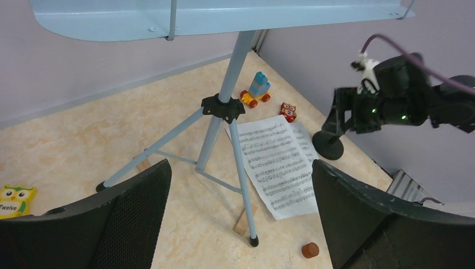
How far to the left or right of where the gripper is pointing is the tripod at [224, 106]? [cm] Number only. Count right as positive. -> -2.7
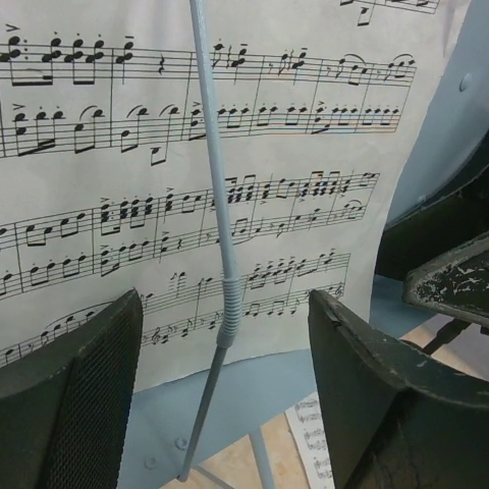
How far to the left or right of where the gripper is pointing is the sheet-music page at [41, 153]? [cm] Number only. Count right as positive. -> -4.5
